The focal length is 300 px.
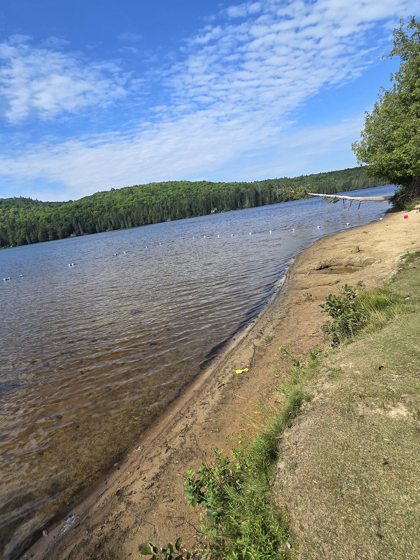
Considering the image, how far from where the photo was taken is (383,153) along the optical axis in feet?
92.5

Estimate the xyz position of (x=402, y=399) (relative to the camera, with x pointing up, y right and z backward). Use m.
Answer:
(-1.68, 2.63, -4.20)

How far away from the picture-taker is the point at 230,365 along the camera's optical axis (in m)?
8.68

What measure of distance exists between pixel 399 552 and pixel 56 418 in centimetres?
757

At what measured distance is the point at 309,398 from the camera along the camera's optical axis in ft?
16.5

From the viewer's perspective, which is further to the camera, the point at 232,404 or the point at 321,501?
the point at 232,404

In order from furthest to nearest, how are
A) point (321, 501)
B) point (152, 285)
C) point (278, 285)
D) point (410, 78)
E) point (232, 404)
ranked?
1. point (410, 78)
2. point (152, 285)
3. point (278, 285)
4. point (232, 404)
5. point (321, 501)

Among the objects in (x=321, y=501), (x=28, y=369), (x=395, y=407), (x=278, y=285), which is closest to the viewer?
(x=321, y=501)

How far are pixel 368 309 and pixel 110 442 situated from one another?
6888 mm

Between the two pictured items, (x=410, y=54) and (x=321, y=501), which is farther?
(x=410, y=54)

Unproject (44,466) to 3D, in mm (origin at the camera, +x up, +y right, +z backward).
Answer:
(-3990, -3521, -5841)

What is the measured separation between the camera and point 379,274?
11999 millimetres

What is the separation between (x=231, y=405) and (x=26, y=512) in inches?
173

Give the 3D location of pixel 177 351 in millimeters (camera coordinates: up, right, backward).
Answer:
(-2539, -1176, -10163)

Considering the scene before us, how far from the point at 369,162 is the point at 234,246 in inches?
576

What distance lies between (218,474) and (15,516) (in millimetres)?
3936

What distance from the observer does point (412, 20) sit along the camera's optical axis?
29033 mm

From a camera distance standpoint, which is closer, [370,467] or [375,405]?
[370,467]

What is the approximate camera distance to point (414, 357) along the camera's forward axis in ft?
16.6

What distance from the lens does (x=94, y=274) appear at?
97.0 ft

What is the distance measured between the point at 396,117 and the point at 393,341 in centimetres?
2960

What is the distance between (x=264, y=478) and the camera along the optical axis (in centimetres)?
384

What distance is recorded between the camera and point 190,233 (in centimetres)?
6091
